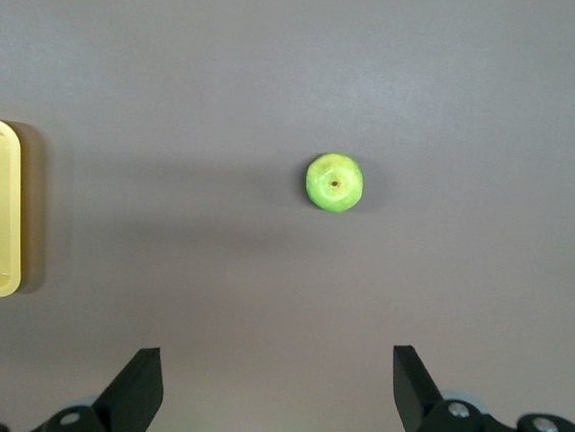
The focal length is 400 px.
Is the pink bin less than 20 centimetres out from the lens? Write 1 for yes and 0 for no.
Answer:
No pink bin in view, so I can't say.
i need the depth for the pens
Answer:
I can't see the pens here.
